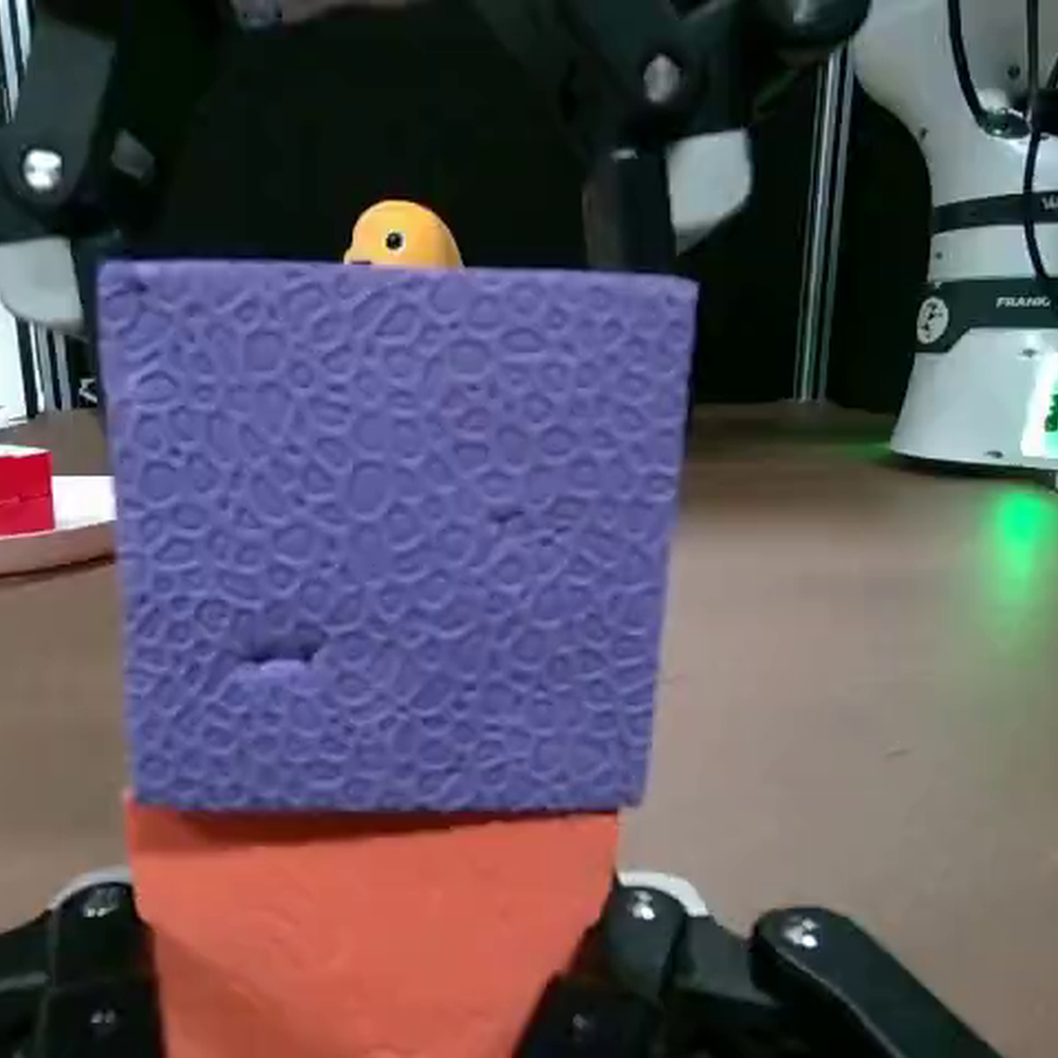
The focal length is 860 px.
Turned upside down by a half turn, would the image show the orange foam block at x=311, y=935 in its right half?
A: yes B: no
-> A: yes
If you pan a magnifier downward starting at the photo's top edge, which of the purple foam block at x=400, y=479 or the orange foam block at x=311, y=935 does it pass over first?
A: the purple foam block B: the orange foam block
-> A: the purple foam block
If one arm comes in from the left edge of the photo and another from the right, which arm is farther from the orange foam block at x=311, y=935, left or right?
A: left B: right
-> B: right
